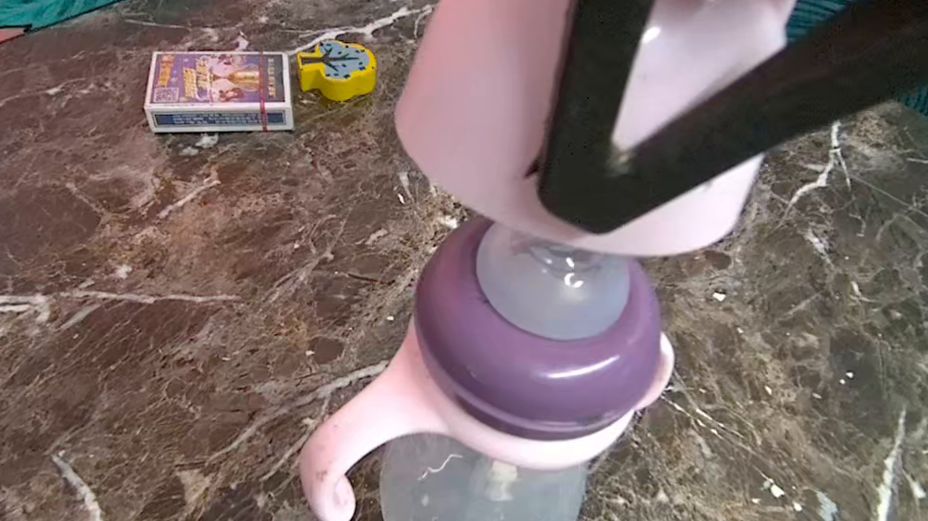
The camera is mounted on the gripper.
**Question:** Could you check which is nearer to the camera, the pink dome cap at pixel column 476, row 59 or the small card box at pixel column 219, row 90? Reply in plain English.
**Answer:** The pink dome cap, I think.

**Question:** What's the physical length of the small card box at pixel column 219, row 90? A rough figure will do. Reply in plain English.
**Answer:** My estimate is 9 cm.

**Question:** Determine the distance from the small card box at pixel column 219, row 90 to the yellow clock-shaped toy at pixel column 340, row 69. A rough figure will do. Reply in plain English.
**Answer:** They're about 9 cm apart.

